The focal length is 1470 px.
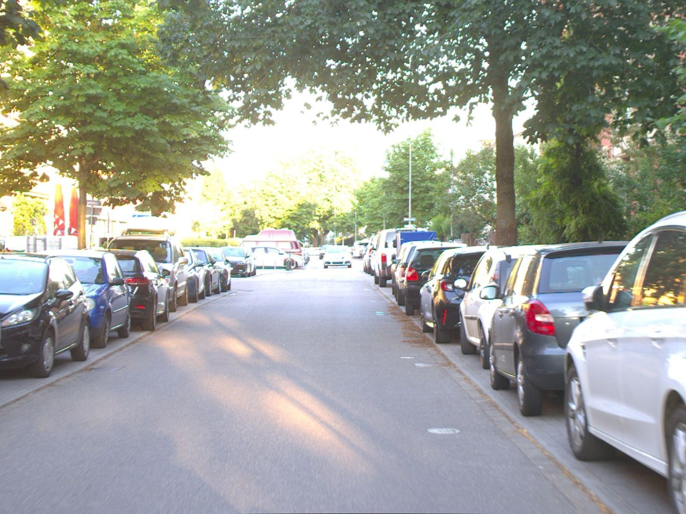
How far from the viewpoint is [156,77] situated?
33.4 metres

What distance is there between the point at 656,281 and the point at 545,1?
14.8 m

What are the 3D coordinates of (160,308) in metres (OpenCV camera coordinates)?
(-3.15, 0.88, 25.44)

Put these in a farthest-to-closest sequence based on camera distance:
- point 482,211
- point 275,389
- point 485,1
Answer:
point 482,211 > point 485,1 > point 275,389

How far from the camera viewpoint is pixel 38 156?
34.2m

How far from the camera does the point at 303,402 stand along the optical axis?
14.4 m

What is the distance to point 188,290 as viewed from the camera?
32737 millimetres

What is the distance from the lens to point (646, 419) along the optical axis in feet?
27.0

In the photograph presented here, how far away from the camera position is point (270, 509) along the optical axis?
27.6ft

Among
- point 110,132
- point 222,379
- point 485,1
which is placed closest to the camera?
point 222,379

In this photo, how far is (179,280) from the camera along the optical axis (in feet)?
106

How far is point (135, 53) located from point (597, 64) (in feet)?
44.4

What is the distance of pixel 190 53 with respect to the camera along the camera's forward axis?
2980cm

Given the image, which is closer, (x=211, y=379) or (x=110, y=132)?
(x=211, y=379)

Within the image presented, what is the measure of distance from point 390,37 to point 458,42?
1283 mm

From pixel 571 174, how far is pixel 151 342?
1113cm

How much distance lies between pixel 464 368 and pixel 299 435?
278 inches

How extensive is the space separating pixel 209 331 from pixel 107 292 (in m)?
4.44

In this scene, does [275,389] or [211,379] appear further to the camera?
[211,379]

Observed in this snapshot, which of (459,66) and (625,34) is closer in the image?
(625,34)

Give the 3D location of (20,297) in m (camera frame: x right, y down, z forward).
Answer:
(-3.84, 0.48, 17.52)

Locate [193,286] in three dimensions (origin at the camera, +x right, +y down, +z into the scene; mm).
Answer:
(-3431, 675, 33622)

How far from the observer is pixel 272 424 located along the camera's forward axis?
12559 millimetres
